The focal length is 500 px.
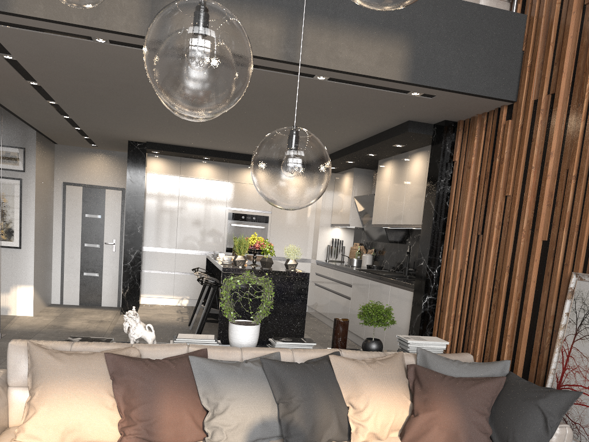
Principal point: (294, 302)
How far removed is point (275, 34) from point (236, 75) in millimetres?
2522

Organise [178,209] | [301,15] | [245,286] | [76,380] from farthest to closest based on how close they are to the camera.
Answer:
1. [178,209]
2. [245,286]
3. [301,15]
4. [76,380]

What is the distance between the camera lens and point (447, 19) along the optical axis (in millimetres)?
3508

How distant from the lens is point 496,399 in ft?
9.76

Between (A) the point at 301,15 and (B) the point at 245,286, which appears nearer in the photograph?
(A) the point at 301,15

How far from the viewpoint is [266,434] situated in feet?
8.99

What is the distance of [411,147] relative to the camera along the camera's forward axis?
5335mm

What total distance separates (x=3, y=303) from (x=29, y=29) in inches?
204

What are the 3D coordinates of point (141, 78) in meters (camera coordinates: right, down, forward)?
(-1.22, -1.78, 3.99)

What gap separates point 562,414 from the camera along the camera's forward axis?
8.77 ft

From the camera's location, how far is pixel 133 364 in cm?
268

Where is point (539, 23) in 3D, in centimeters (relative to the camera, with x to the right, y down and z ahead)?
(171, -195, 351)

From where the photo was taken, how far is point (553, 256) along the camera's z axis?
3.30m

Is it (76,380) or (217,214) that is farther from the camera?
(217,214)

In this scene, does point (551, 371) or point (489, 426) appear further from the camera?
point (551, 371)

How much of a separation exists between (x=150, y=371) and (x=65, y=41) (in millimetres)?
2284

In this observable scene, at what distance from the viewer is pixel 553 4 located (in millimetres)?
3378

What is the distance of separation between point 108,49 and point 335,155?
3702 mm

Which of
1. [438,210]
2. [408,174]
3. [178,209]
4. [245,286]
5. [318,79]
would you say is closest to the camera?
[318,79]

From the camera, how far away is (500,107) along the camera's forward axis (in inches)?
154

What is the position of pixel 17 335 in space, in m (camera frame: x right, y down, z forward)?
(-3.43, 0.40, 6.23)

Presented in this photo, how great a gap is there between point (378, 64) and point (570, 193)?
1522 millimetres

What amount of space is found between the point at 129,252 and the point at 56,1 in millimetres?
4727
